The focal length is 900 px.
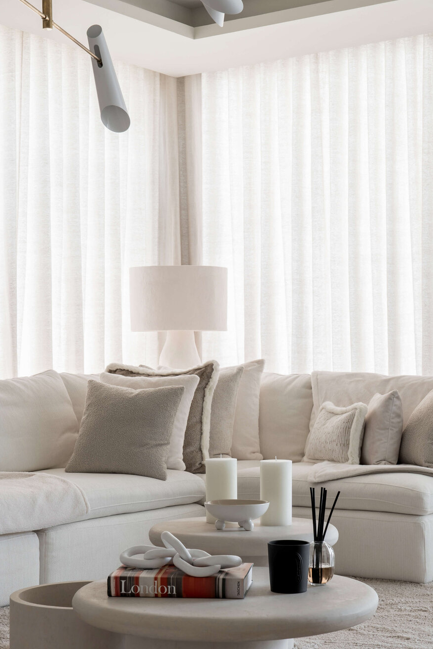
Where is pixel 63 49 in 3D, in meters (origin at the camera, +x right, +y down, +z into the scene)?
(-0.89, -1.61, 5.38)

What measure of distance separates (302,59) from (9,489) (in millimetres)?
3498

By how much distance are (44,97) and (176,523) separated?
3155 millimetres

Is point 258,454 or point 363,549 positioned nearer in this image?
point 363,549

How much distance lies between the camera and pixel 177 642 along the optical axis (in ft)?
6.60

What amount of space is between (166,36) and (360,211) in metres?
1.51

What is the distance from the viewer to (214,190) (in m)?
6.01

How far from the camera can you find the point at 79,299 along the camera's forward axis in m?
5.34

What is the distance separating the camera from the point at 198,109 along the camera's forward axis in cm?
605

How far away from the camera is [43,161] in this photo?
5.21m

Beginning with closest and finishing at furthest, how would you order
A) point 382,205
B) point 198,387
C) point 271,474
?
point 271,474, point 198,387, point 382,205

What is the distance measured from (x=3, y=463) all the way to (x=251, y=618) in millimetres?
2275

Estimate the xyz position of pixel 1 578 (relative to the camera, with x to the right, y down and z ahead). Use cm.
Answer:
(-76, 90, 317)

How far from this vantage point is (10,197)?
16.4 ft

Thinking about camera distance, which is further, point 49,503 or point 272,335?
point 272,335

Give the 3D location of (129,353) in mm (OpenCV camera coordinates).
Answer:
(-554, 187, 5769)

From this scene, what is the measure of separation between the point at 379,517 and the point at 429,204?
2.19m

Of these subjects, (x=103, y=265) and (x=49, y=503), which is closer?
(x=49, y=503)

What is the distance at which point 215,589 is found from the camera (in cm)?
208

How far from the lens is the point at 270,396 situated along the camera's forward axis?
15.6ft

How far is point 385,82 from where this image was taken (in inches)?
211

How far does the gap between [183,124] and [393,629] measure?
4.11 meters

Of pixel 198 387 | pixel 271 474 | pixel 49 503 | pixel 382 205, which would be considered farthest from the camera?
pixel 382 205
